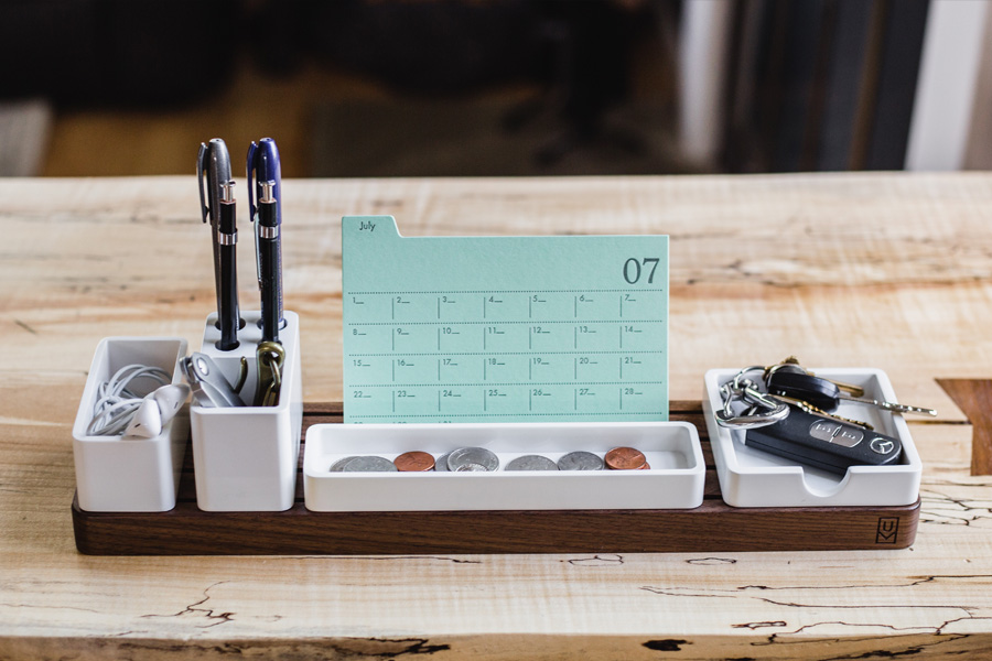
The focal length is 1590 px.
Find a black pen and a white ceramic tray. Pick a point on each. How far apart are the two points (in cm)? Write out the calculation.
Black pen: at (212, 213), depth ≈ 73.5 cm
White ceramic tray: at (505, 485), depth ≈ 72.5 cm
Difference in the image plane ≈ 18.4 cm
Depth difference = 73.5 - 72.5 = 1.0 cm
Distance = √(difference in the image plane² + depth difference²) = √(18.4² + 1.0²) = 18.4 cm
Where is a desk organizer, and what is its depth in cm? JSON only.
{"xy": [488, 527], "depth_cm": 73.3}
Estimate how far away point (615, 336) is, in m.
0.76
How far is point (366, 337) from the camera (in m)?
0.76
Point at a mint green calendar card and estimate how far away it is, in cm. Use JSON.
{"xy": [503, 326], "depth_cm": 75.8}
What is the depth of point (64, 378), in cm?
87.2
